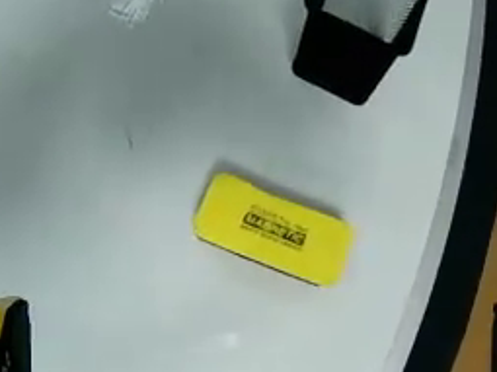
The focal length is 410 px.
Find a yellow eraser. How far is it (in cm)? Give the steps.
Position in the image: (244, 219)
Endpoints: (203, 201), (344, 259)
Size in pixels = √((344 - 203)² + (259 - 201)²) = 152 px
True size ≈ 10.7 cm
Depth = focal length × true size / size in pixels = 410 × 10.7 / 152 = 28.9 cm
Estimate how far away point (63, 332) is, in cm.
26.6
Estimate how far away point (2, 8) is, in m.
0.361
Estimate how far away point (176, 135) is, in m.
0.328
